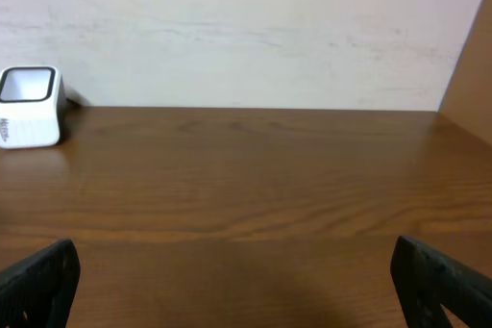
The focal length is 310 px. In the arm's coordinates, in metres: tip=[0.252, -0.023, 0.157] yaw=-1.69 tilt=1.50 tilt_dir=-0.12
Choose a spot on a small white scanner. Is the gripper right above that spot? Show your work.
Small white scanner: pixel (24, 113)
Spot straight below the gripper: below the image
Gap right in the image ≈ -0.278 m
Gap up in the image ≈ 0.327 m
Image right, in the arm's axes = (cos(yaw), sin(yaw)) = (cos(-1.69), sin(-1.69)) = (-0.119, -0.993)
Image up, in the arm's axes = (-sin(yaw), cos(yaw)) = (0.993, -0.119)
Move = gap right · image right + gap up · image up = -0.278 · (-0.119, -0.993) + 0.327 · (0.993, -0.119) = (0.358, 0.237) m
Target = tip + move = (0.252, -0.023) + (0.358, 0.237) = (0.610, 0.214) m
Distance to move = √(0.358² + 0.237²) = 0.429 m
Lined up (within 0.02 m)? 0.429 ≥ 0.02, so no
